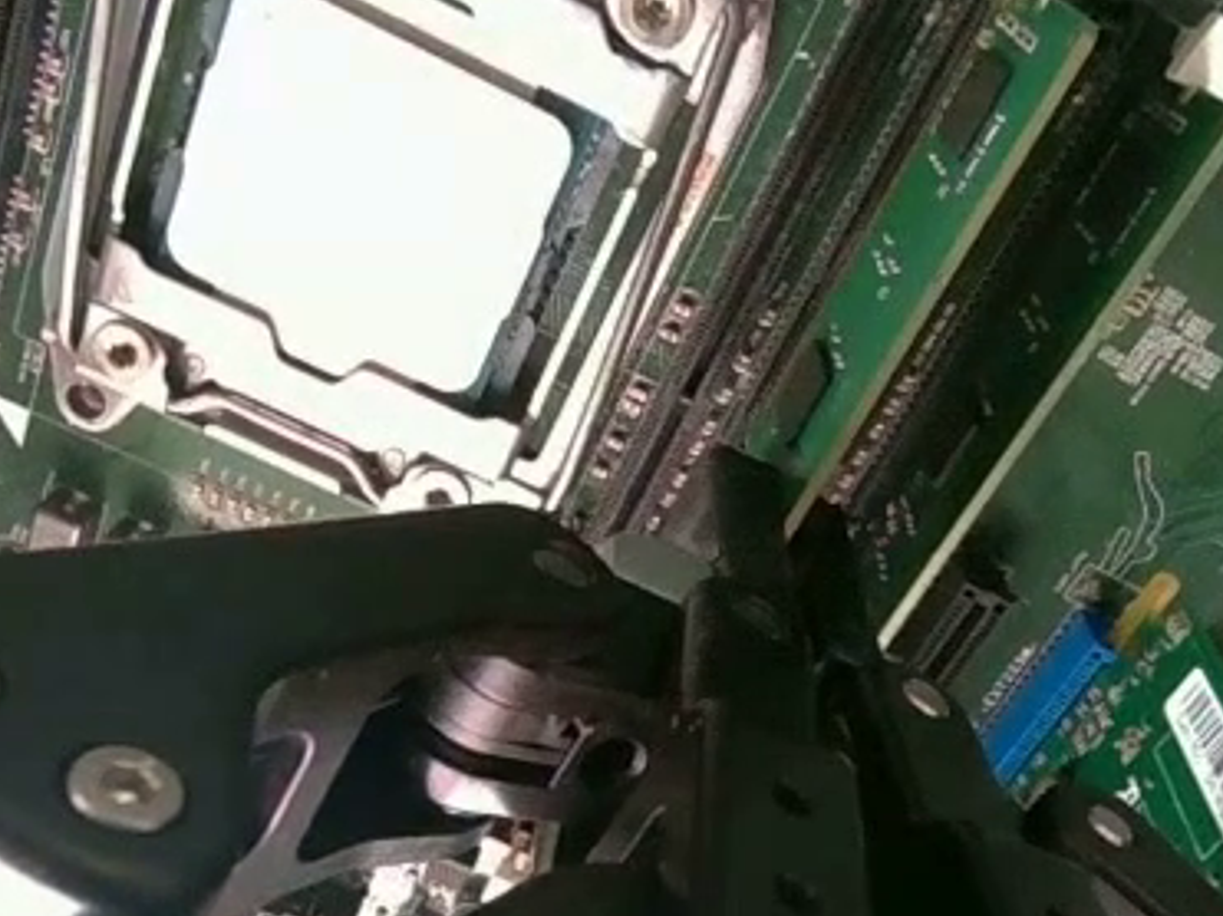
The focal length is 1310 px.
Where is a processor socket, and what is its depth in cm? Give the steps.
Pixel: (413, 146)
Endpoints: (108, 111), (699, 213)
Apparent size = √((699 − 108)² + (213 − 111)²) = 600 px
Real size ≈ 7.5 cm
Distance from the camera = focal length × real size ÷ apparent size = 1310 × 7.5 ÷ 600 = 16.4 cm
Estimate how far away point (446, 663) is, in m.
0.108
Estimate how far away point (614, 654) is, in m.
0.120
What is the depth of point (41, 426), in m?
0.188
